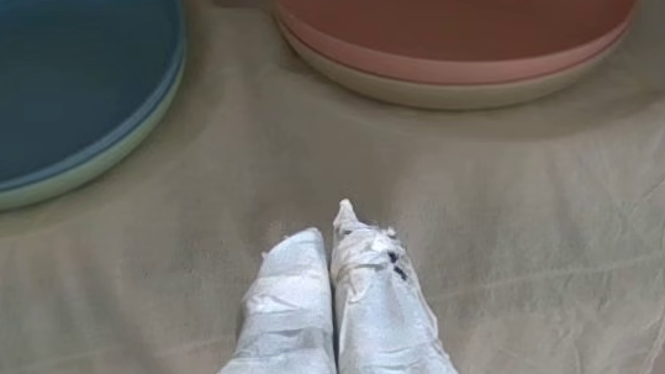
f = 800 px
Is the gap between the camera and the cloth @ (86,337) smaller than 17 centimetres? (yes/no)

No

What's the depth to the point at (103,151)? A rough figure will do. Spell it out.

Thirty-six centimetres

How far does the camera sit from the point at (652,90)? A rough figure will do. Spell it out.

Forty-one centimetres

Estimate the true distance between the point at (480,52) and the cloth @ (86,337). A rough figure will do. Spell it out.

Twenty-four centimetres

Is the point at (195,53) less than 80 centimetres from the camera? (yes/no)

Yes

